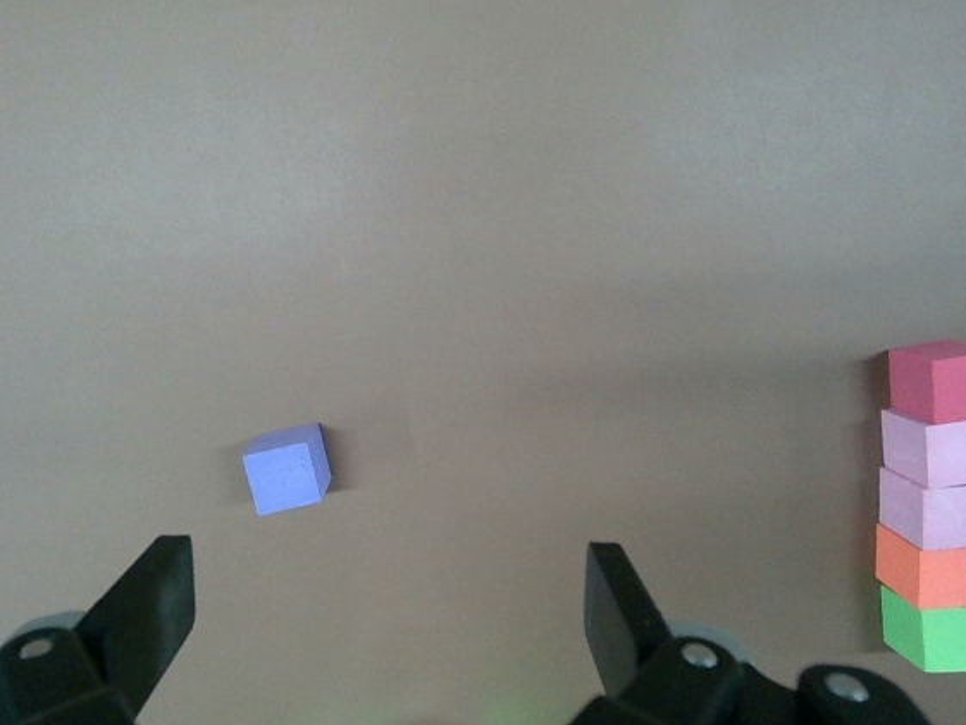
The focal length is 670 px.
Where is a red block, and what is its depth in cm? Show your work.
Location: (935, 377)
Edge pixels: (932, 343), (932, 424)
Apparent size = 424 - 343 = 81 px
Actual size ≈ 7.7 cm
Distance = focal length · actual size / apparent size = 670 · 7.7 / 81 = 63.7 cm
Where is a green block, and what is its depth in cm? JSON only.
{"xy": [930, 629], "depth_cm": 62.3}
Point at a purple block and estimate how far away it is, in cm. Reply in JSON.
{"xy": [286, 469], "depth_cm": 60.8}
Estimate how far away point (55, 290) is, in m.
0.646
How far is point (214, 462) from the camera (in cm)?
67.0
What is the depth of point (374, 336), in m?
0.649
